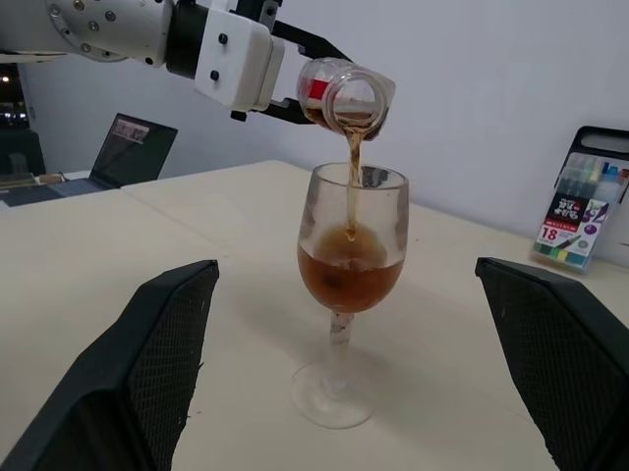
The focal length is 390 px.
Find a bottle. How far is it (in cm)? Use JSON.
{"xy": [344, 92], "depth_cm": 22.2}
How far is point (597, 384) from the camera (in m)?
0.062
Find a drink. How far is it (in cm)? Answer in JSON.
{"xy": [350, 275], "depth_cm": 22.5}
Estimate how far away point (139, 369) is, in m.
0.061
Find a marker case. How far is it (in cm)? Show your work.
Position in the image: (579, 201)
Endpoints: (562, 263), (612, 129)
Span in the image = √((612 − 562)² + (263 − 129)²) = 143 px
Actual span ≈ 19.1 cm
Distance from the camera = focal length × actual span / span in the image = 390 × 19.1 / 143 = 52.1 cm
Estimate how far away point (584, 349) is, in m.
0.065
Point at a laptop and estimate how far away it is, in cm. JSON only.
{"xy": [123, 147], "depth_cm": 111.0}
